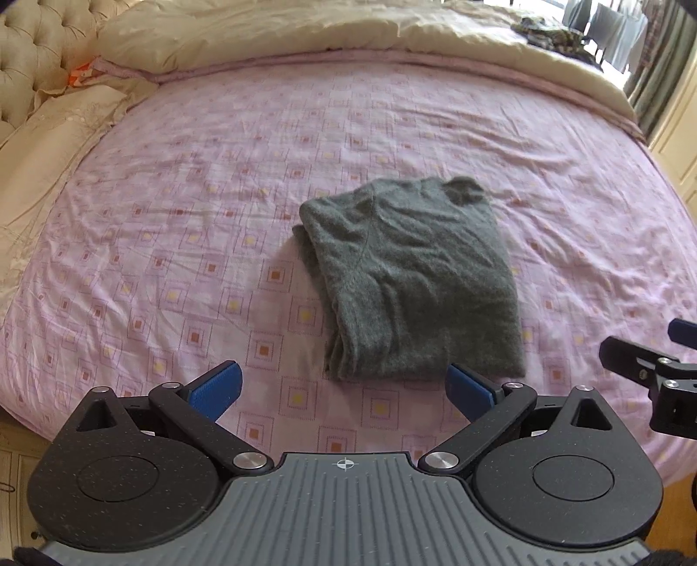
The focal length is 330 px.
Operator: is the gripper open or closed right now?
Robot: It's open
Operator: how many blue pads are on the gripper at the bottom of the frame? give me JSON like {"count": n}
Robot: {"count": 2}
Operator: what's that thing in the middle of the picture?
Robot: It's a folded piece of grey cloth, possibly a garment.
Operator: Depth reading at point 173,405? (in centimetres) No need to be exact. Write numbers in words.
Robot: eight centimetres
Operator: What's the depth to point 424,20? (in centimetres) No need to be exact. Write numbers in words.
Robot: sixty-two centimetres
